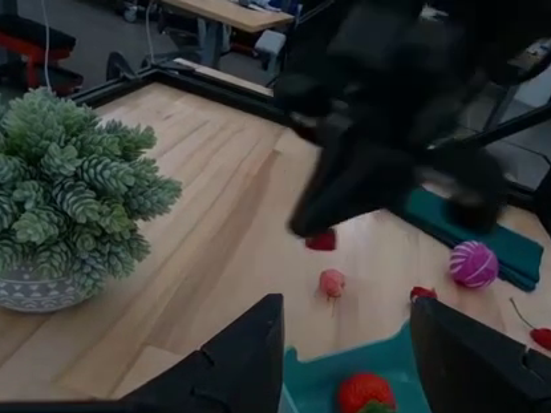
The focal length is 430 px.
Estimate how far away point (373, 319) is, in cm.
40.7
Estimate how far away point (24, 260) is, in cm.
25.5
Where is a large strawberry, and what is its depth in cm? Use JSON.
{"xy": [365, 396], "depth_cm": 29.2}
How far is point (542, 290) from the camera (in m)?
0.556
